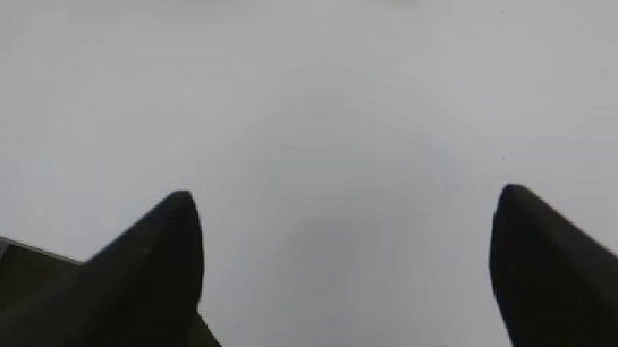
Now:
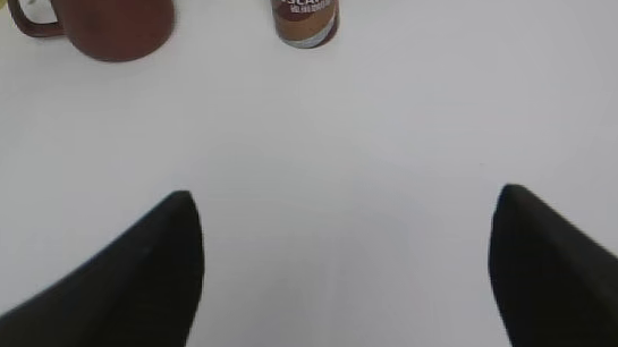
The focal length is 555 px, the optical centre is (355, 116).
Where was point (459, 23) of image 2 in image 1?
out of view
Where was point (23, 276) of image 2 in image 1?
[93, 186]
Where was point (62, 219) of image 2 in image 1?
[135, 137]
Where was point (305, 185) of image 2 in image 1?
[372, 142]
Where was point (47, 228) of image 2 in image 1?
[120, 143]
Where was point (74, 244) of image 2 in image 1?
[143, 163]
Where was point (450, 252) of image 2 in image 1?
hidden
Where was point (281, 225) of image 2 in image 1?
[343, 178]
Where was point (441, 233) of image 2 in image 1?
hidden
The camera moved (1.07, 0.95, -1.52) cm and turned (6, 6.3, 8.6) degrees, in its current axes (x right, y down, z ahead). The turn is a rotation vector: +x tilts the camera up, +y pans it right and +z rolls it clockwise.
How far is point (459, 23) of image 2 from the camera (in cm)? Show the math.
Same point in image 1: out of view, so can't triangulate
Estimated depth ≈ 48.3 cm
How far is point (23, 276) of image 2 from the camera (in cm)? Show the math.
Same point in image 1: (93, 186)
Lens distortion: small
With the camera's turn undone = (93, 186) rotated by (-6, -6.3, -8.6) degrees = (26, 299)
Disparity in y = 299 - 276 = 23 px
Pixels from centre = 299 - 116 = 183 px
Depth = (focal length * move down - pixels from centre * move ahead) / disparity = (555 * 0.95 - 183 * (-1.52)) / 23 = (527.25 - (-278.16)) / 23 = 805.41 / 23 = 35.0 cm
